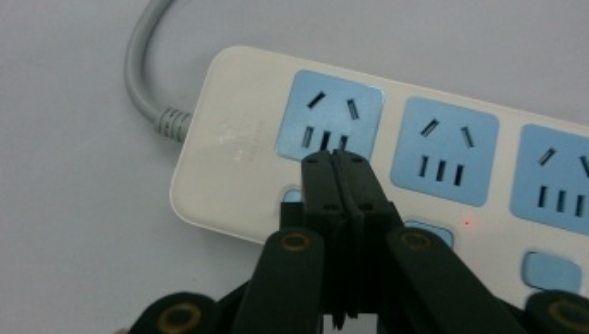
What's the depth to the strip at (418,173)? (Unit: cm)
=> Around 13.0 centimeters
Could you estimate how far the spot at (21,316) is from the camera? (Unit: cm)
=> Around 15.8 centimeters
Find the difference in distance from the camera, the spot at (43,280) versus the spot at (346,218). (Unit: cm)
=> Around 8.1 centimeters
